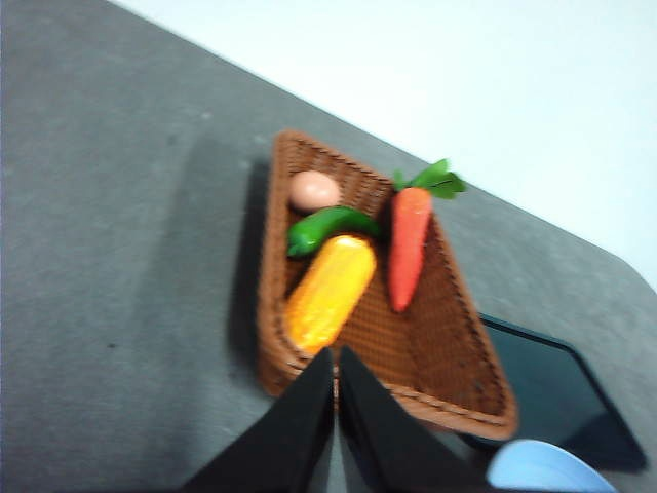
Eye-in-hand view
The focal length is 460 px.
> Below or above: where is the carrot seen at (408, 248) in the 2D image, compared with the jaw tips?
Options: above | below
above
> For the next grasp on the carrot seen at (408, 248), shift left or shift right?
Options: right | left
right
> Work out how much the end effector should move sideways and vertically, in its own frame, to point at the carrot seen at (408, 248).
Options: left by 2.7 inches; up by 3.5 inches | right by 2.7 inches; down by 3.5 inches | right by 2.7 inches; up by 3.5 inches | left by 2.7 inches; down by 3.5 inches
right by 2.7 inches; down by 3.5 inches
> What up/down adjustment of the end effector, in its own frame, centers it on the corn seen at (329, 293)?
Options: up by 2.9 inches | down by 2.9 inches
down by 2.9 inches
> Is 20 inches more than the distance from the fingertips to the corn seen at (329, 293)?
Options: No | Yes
Yes
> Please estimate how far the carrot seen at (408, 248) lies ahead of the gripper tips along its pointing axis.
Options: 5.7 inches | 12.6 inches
12.6 inches
